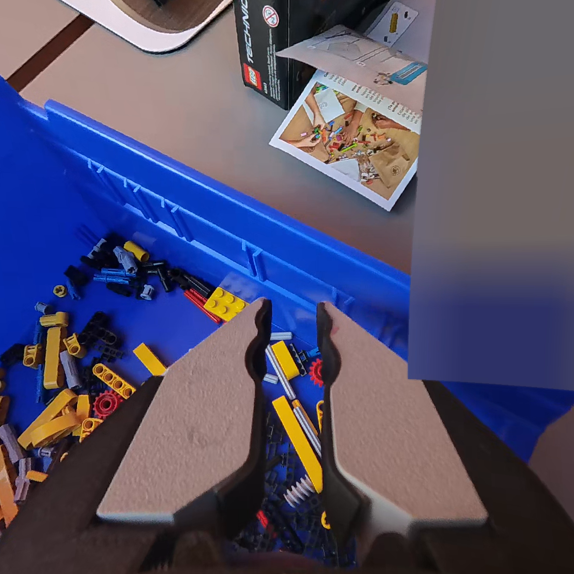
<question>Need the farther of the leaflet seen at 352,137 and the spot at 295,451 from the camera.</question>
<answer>leaflet seen at 352,137</answer>
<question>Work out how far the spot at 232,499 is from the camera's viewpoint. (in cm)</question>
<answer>6.4</answer>
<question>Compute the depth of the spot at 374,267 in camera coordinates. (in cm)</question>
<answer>13.6</answer>
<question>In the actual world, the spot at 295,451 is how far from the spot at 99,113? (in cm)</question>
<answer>29.8</answer>
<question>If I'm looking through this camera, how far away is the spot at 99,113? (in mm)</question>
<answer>324</answer>
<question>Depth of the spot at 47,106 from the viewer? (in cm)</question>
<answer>18.2</answer>
